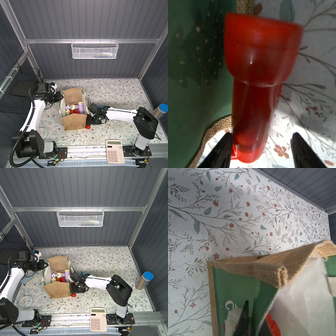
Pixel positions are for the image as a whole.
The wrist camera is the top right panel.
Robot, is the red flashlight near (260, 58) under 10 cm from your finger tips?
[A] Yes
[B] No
[A] Yes
